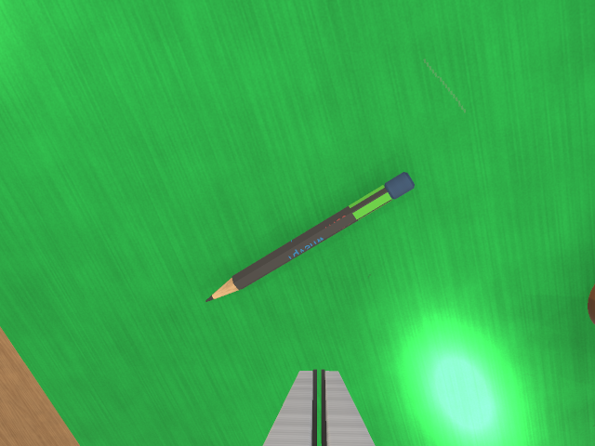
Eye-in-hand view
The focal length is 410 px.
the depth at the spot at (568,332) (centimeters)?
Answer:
19.9
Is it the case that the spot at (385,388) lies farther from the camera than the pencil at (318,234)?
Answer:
Yes.
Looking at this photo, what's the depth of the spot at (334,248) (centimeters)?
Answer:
18.7
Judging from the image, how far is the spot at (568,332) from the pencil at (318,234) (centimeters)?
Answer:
13.3
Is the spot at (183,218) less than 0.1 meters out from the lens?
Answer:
No.
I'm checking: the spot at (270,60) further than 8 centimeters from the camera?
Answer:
Yes.
